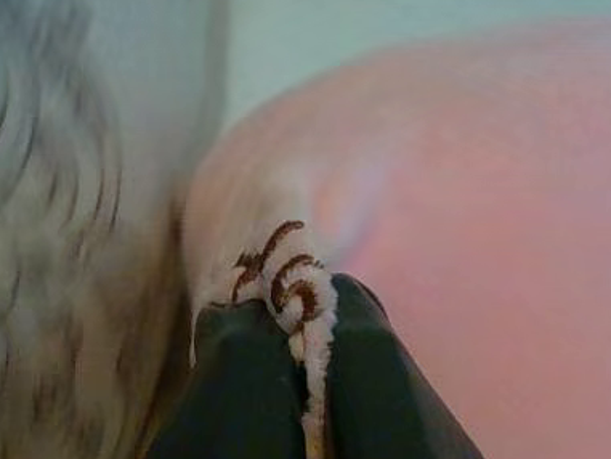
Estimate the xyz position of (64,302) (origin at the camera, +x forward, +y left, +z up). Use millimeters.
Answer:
(167, 63, -19)

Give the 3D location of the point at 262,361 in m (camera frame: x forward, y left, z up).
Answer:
(0.071, 0.005, -0.014)

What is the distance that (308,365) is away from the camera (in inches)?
2.85

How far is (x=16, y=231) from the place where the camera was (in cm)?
14.8

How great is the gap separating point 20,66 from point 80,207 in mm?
42

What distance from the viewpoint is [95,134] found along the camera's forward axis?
0.201 metres

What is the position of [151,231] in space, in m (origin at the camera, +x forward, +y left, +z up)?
(0.231, 0.055, -0.001)

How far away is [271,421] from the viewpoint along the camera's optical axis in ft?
0.210

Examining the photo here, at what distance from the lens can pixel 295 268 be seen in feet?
0.277

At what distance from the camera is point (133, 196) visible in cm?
22.2

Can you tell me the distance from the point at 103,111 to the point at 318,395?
0.543 feet

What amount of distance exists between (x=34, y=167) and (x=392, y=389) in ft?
0.410

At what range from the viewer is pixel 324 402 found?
69 mm

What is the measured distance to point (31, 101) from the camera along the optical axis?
16.6 cm

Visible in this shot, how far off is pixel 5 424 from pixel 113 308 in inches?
2.37

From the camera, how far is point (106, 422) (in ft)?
0.598

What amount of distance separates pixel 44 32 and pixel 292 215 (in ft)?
0.422
